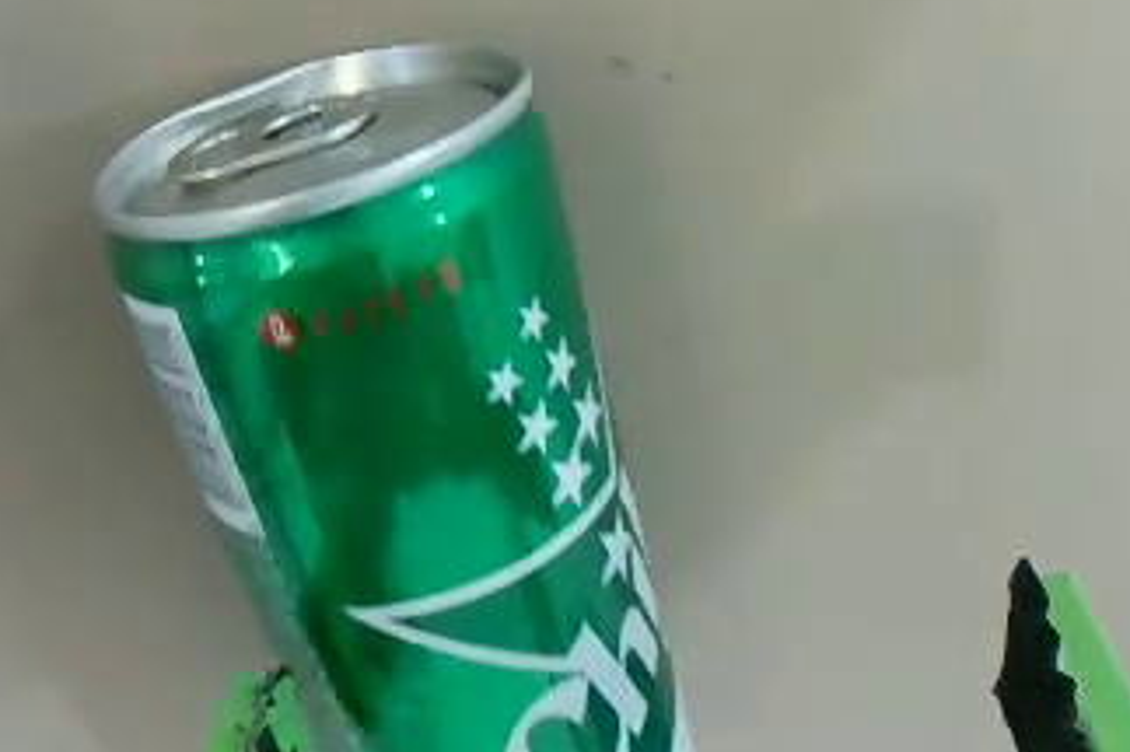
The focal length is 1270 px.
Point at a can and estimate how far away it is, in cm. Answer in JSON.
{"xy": [344, 243], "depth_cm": 12.6}
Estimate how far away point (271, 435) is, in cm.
13.4
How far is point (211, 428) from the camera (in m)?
0.14
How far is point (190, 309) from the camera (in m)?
0.13
